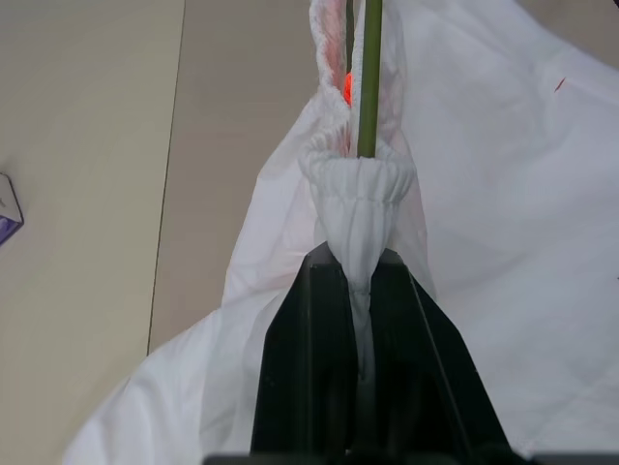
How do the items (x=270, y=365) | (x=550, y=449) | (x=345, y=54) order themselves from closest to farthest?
1. (x=270, y=365)
2. (x=345, y=54)
3. (x=550, y=449)

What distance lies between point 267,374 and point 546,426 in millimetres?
180

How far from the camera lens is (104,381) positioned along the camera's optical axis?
0.274m

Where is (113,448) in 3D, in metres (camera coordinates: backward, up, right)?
(-0.240, -0.134, -0.124)

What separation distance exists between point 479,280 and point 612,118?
12.1cm

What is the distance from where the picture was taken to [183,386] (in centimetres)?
23.9

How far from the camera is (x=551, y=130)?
0.738 feet

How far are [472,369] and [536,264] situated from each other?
171 millimetres

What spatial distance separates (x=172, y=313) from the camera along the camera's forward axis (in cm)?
27.7

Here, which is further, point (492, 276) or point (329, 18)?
point (492, 276)

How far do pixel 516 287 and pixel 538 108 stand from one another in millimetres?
114

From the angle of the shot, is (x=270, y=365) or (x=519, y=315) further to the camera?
(x=519, y=315)

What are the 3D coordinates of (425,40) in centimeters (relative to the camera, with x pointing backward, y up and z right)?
(-29.3, 15.3, 9.0)

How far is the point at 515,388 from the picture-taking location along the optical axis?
18.7 centimetres

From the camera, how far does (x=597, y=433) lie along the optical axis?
0.171 metres

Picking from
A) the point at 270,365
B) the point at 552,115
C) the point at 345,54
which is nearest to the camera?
the point at 270,365

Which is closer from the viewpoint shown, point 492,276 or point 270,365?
point 270,365

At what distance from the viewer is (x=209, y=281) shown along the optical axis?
277 millimetres

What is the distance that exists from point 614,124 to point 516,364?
14.7cm

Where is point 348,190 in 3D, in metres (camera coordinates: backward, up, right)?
(-0.074, 0.009, 0.008)

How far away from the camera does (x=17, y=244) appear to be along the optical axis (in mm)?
380

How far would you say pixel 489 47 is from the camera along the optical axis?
0.257 metres
